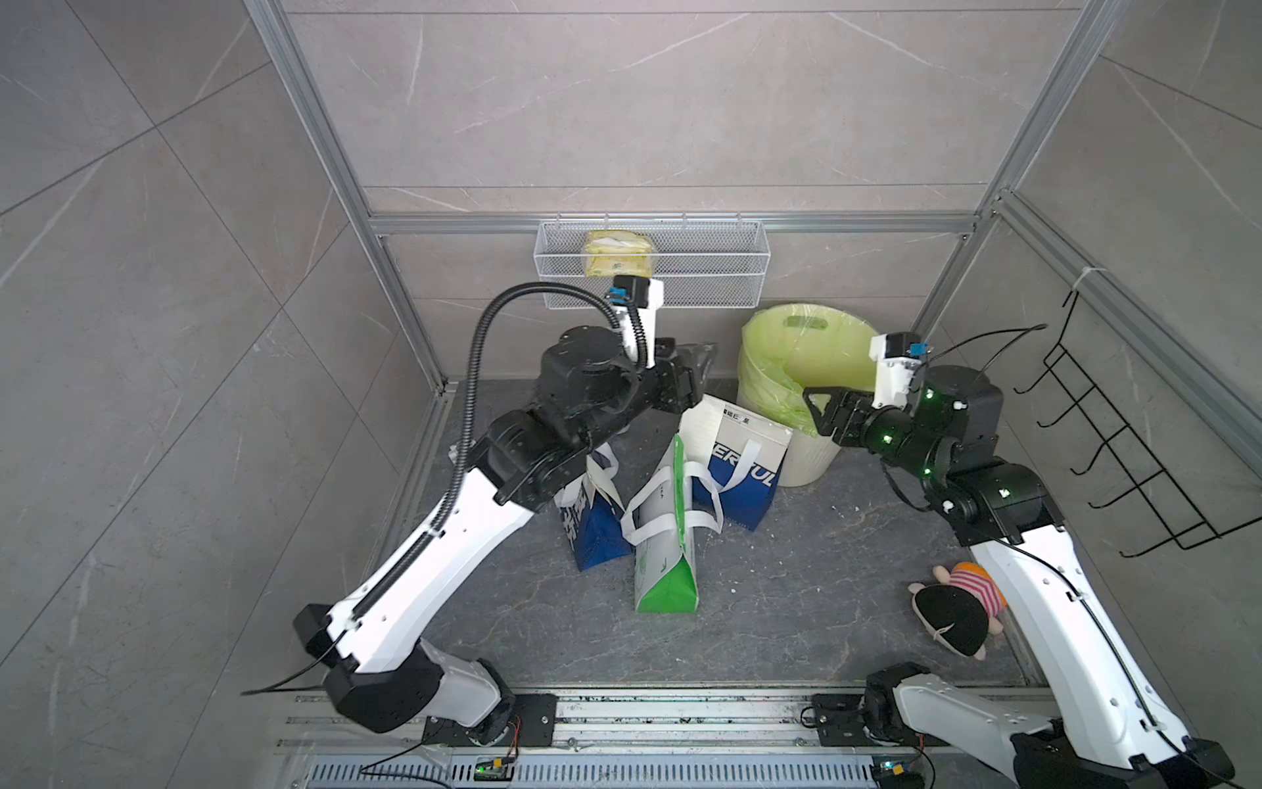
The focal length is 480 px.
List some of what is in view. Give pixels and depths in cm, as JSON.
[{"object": "black wire hook rack", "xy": [1140, 467], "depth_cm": 66.4}]
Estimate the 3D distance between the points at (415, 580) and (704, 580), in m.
0.614
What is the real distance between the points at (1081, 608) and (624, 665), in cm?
62.4
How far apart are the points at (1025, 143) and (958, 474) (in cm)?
71.3
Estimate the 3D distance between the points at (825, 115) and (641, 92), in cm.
31.4
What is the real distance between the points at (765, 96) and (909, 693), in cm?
90.8
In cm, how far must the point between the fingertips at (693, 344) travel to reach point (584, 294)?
17.5
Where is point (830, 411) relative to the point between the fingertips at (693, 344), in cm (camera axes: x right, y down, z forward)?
16.8, 8.3, 0.3
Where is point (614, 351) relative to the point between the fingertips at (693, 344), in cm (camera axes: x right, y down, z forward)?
-8.6, 3.4, -17.7
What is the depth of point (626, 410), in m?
0.480
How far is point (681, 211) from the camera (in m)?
0.926
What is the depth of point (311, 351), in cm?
80.7
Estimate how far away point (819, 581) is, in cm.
89.9
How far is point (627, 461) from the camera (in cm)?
107.2
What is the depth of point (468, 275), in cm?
104.4
